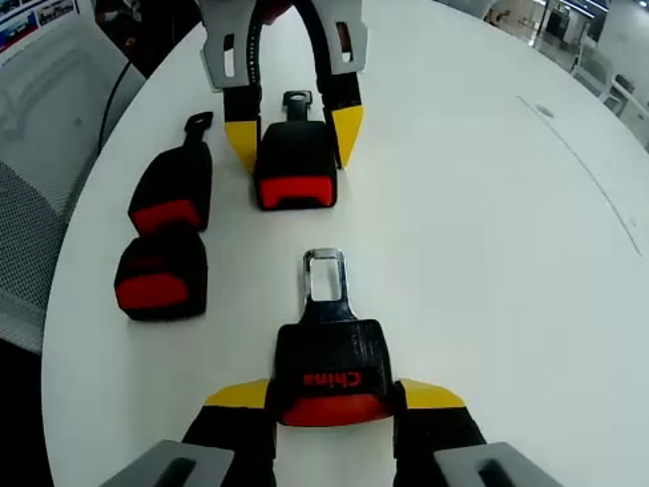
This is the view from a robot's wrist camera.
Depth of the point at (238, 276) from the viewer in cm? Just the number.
15.6
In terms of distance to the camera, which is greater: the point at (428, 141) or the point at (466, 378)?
point at (428, 141)
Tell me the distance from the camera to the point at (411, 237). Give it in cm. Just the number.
17.5
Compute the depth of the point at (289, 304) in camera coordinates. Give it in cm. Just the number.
14.7
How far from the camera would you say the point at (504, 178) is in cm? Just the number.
21.7
